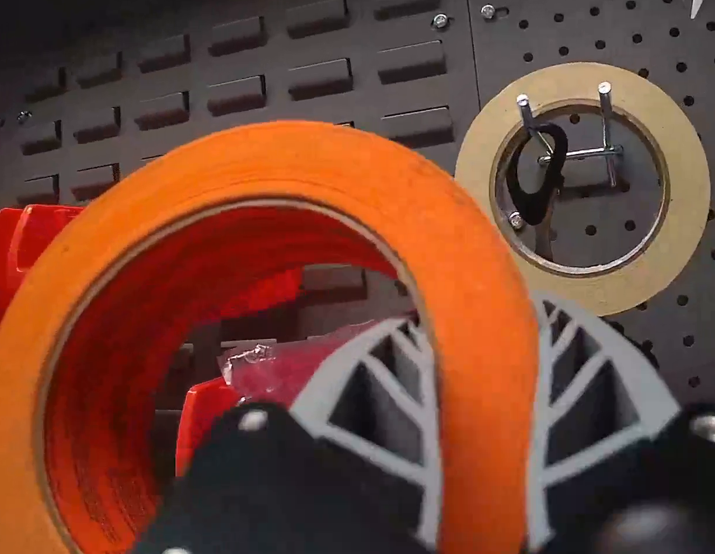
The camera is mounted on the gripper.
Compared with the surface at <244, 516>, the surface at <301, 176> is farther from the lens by 4.9 centimeters.
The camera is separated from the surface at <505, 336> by 10.4 centimeters.
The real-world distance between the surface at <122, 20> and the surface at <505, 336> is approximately 52.3 centimeters.
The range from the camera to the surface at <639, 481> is 6.9 centimeters.
